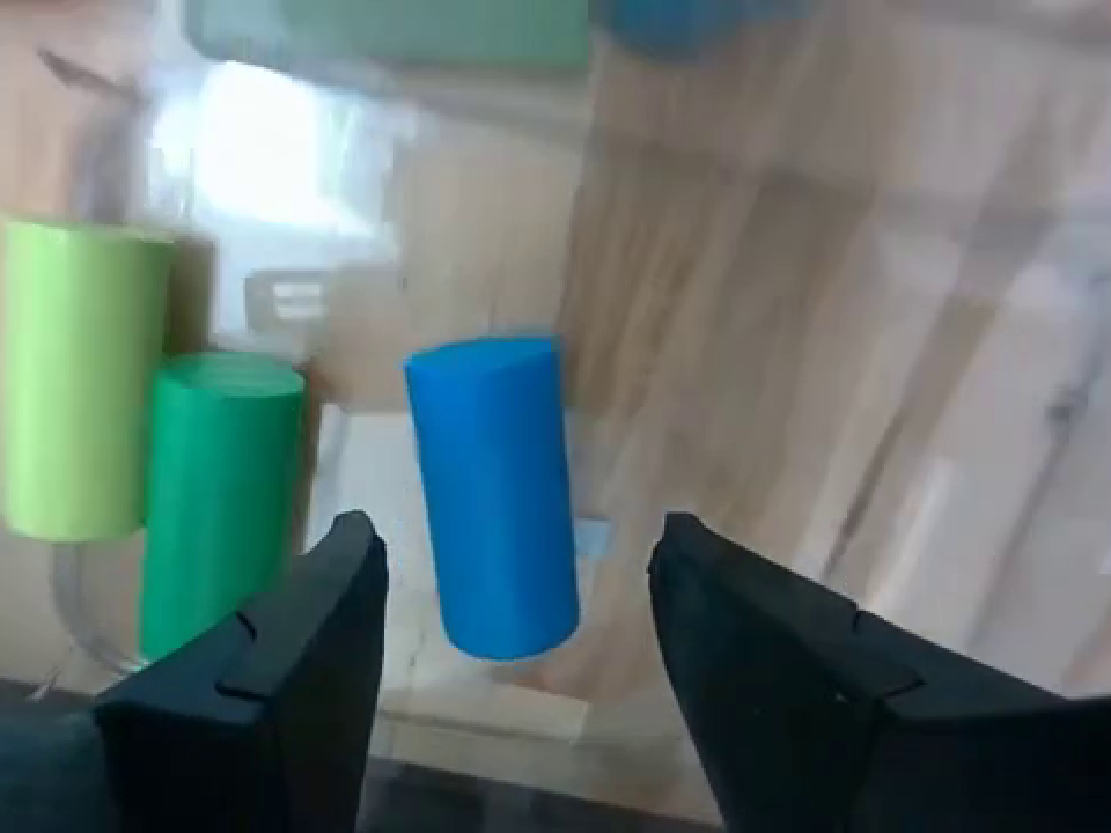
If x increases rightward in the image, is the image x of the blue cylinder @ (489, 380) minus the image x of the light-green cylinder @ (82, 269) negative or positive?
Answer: positive
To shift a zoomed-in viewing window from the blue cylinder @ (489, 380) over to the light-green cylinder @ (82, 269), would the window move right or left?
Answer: left
